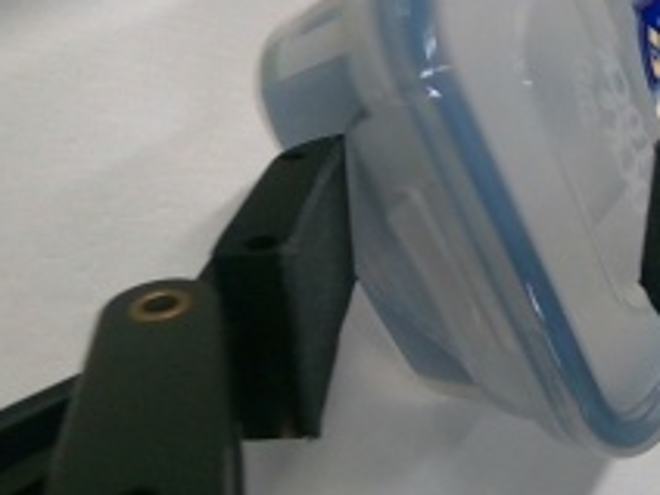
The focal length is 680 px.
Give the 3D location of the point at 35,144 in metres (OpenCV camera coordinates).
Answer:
(-0.055, -0.020, 0.141)

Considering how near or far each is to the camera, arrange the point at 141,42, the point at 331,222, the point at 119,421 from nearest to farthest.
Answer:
the point at 119,421
the point at 331,222
the point at 141,42

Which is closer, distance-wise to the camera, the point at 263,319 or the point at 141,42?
the point at 263,319

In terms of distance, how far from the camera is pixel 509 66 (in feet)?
0.34

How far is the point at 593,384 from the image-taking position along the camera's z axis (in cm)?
10.5

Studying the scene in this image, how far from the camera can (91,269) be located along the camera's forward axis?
0.13 meters

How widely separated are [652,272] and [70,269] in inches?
4.00

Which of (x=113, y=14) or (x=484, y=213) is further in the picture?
(x=113, y=14)

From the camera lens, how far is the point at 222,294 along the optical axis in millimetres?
78

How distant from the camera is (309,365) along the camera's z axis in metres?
0.08

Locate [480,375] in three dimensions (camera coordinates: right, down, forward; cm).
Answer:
(2.6, 2.2, 11.3)

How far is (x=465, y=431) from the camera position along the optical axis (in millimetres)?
141

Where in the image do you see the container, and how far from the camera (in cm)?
[543,70], 10.6 cm

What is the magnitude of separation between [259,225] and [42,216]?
0.230ft

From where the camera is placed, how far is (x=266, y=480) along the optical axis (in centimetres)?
12.7

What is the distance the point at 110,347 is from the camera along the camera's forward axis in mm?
71

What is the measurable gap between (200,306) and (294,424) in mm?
18

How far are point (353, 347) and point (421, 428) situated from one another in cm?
2.2
